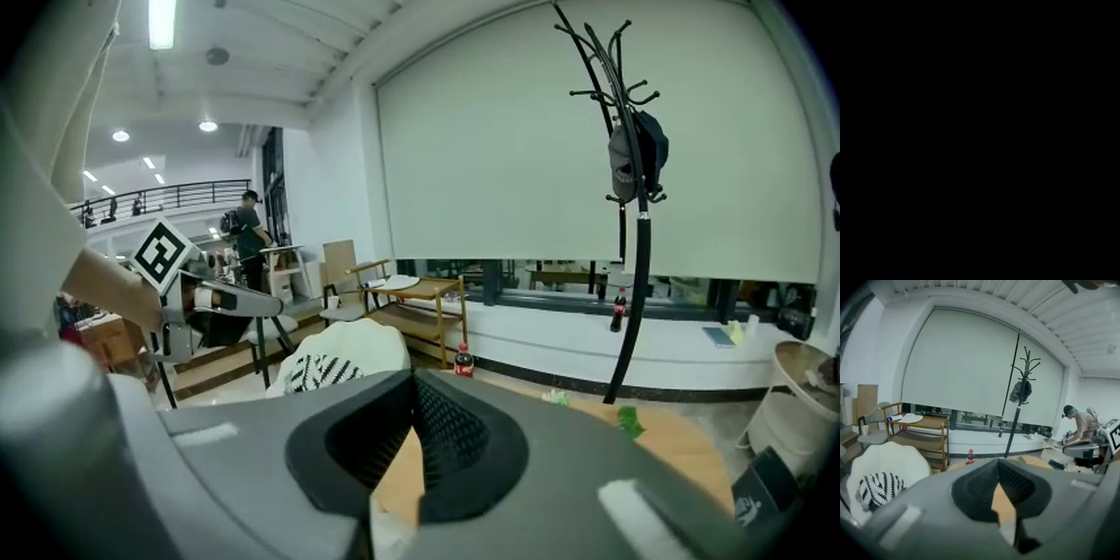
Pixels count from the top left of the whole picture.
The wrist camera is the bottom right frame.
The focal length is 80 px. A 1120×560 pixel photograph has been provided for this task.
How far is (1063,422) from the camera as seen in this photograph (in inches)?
63.25

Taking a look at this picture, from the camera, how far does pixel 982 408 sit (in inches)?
52.83

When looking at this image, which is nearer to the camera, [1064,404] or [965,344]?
[965,344]

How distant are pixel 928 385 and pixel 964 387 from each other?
1.768 ft

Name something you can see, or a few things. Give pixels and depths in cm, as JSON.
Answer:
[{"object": "tan tabletop", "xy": [1035, 461], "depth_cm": 71.4}]

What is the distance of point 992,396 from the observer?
1315 millimetres

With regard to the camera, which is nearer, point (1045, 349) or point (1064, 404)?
point (1045, 349)

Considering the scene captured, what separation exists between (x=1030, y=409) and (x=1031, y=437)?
609 millimetres

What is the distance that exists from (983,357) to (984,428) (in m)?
1.245

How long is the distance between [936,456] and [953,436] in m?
0.377

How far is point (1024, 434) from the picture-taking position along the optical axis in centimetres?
168.8

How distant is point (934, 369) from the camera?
3.460 feet

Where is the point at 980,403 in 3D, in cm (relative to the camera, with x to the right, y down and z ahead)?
(0.2, -25.8, 131.3)

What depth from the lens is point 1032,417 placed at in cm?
156.1

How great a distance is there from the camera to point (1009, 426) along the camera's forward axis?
5.922 feet

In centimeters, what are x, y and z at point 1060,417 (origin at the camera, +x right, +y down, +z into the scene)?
(214.8, -5.5, 158.9)

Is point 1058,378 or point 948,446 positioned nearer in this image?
point 948,446

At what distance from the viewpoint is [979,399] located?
128.9 centimetres
